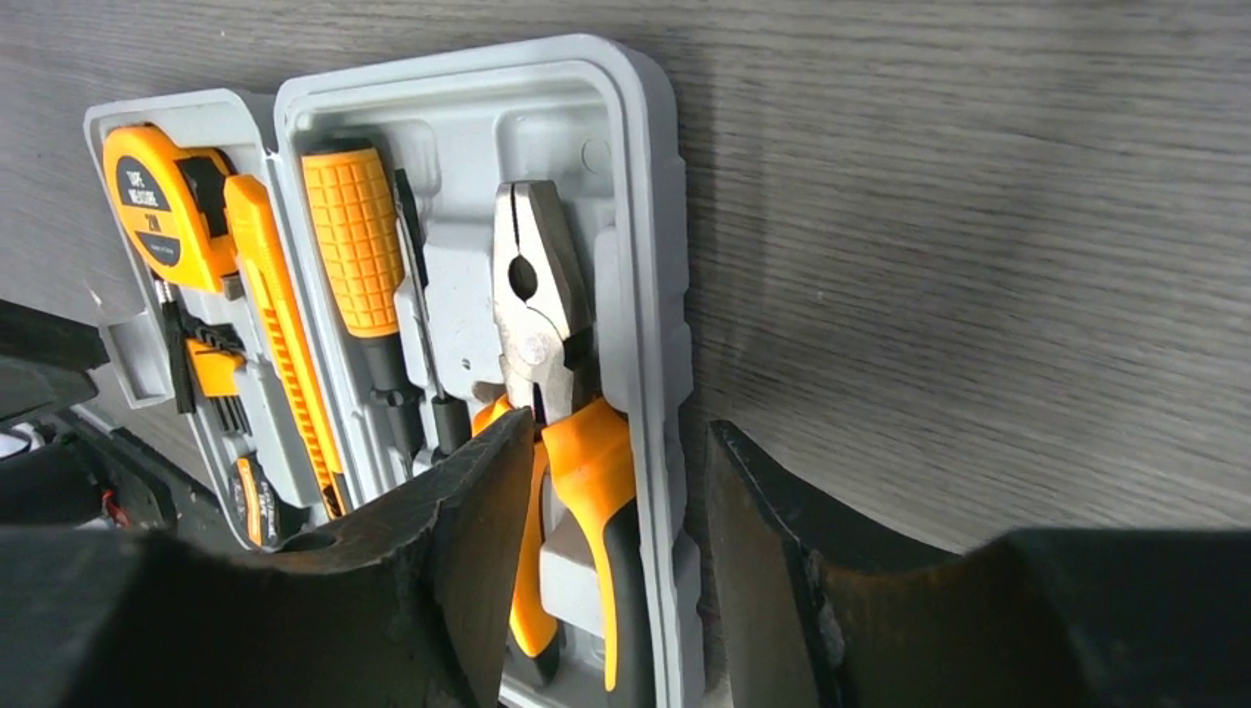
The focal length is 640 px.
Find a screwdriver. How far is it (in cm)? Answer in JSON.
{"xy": [345, 176], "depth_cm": 17.2}
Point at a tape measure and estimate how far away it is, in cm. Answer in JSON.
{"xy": [167, 177], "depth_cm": 21.6}
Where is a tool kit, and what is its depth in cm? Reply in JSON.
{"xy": [402, 227], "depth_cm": 17.7}
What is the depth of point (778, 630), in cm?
7.3
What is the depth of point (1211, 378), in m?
0.106
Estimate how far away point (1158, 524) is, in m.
0.118
